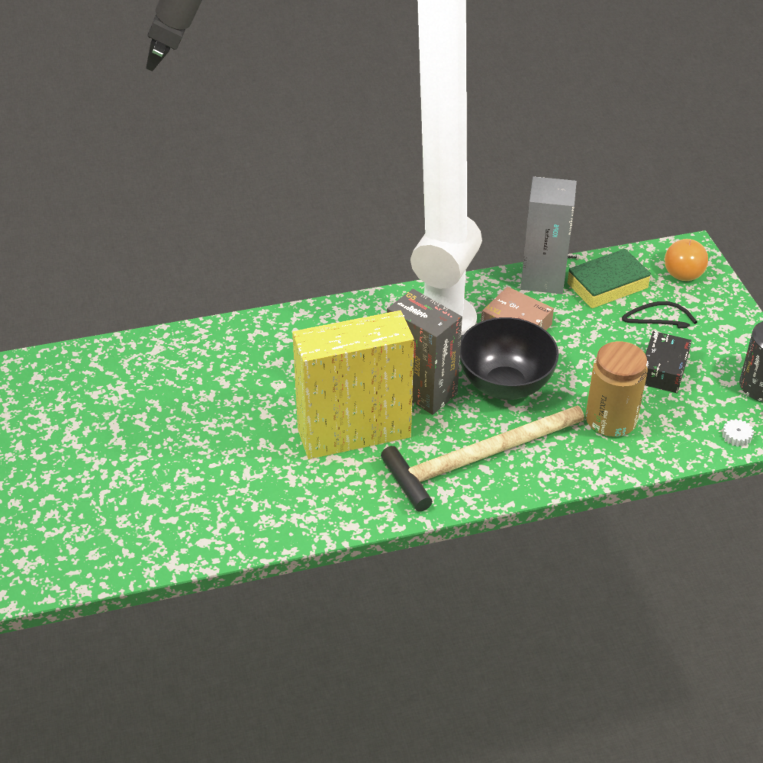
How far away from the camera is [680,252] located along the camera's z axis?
224.5 cm

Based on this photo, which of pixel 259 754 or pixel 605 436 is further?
pixel 259 754

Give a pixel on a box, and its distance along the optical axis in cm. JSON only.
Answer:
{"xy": [548, 234], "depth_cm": 217.7}

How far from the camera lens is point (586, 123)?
4026 millimetres

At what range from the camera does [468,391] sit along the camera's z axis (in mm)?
2098

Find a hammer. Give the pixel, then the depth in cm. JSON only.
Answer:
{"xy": [469, 454], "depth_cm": 197.4}

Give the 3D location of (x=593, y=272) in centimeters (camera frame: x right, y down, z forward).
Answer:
(34.9, -18.0, 225.0)

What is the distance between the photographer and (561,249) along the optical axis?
2.19m

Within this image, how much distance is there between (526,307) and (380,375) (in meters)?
0.37

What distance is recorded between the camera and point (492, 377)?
211.4 cm

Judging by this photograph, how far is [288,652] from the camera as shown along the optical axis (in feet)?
8.90

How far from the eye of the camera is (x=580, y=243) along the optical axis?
142.82 inches

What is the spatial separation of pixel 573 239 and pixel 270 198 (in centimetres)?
83.3

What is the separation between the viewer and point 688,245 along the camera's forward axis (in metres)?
2.25

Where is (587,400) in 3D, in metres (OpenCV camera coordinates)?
(0.306, 0.028, 2.034)

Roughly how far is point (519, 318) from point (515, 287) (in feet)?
0.41

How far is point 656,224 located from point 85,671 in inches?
76.15

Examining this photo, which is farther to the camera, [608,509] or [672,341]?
[608,509]

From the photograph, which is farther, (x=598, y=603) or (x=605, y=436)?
(x=598, y=603)
